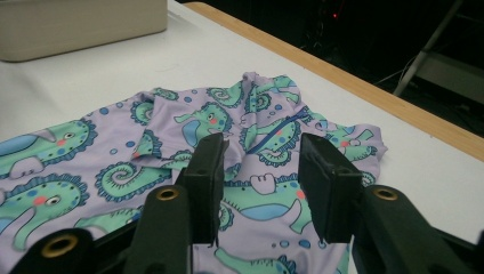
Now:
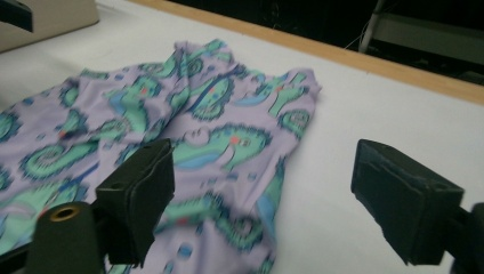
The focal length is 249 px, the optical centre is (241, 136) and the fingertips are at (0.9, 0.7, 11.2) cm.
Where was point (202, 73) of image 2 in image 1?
[270, 111]
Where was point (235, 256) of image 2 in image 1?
out of view
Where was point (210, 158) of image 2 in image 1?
[278, 211]
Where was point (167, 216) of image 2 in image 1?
out of view
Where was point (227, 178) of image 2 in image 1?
[299, 243]
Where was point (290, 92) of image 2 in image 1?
[357, 150]
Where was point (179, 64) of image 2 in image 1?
[248, 97]
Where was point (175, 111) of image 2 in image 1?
[246, 152]
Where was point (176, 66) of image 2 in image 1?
[241, 97]
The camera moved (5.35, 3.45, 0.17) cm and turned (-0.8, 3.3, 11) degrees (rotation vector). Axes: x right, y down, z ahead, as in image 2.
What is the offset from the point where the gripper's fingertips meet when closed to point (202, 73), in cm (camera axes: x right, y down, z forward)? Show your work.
Match in image 1: (270, 111)
Lens distortion: small
Without the rotation = (270, 111) rotated by (0.8, -3.3, -11) degrees = (250, 104)
Disparity in x = 250 − 202 = 48 px
Pixels from centre = 250 − 241 = 9 px
Depth = (focal length × move right − pixels from centre × move ahead) / disparity = (249 × 5.35 − 9 × 0.17) / 48 = (1332.15 − 1.53) / 48 = 1330.62 / 48 = 27.7 cm
Right of the camera = (x − centre x) × depth / focal length = (202 − 241) × 27.7 / 249 = -4.3 cm
Down from the camera = (y − centre y) × depth / focal length = (73 − 136) × 27.7 / 249 = -7.0 cm
Offset = (right, down, depth) − fingertips = (-4.3, -7.0, 27.7) − (0.9, 0.7, 11.2) = (-5.2, -7.7, 16.5) cm
Would the fingertips close on that exact spot? no
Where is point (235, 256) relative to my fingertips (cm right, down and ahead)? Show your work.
Match in image 1: out of view, so can't triangulate
Depth ≈ 13.7 cm
Right of the camera = (x − centre x) × depth / focal length = (235 − 241) × 13.7 / 249 = -0.3 cm
Down from the camera = (y − centre y) × depth / focal length = (256 − 136) × 13.7 / 249 = 6.6 cm
Offset = (right, down, depth) − fingertips = (-0.3, 6.6, 13.7) − (0.9, 0.7, 11.2) = (-1.2, 5.9, 2.5) cm
Would the fingertips close on that exact spot? no
